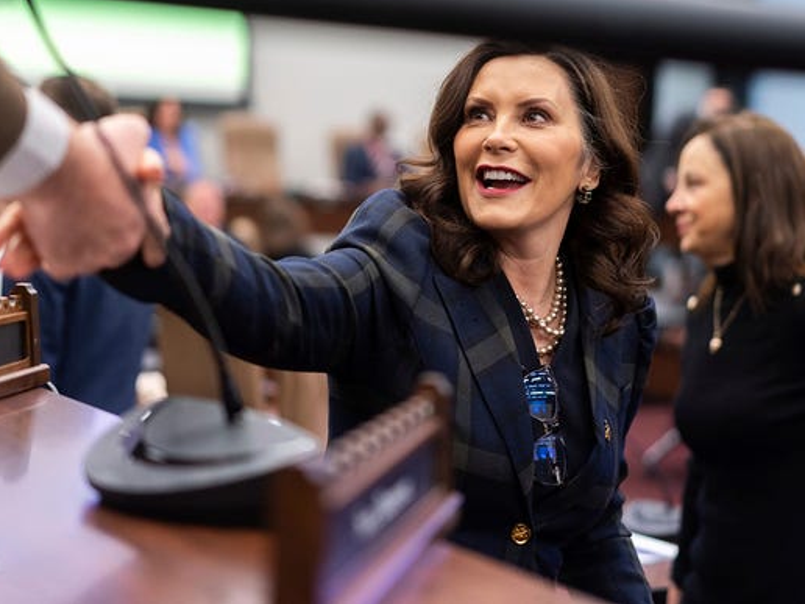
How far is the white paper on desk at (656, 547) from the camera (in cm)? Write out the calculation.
Edge pixels: (630, 538), (677, 550)
Real size ≈ 8.9 cm
Size in the image = √((677 − 630)² + (550 − 538)²) = 49 px
Focal length ≈ 1100 px
Distance = focal length × real size / size in the image = 1100 × 8.9 / 49 = 199.8 cm
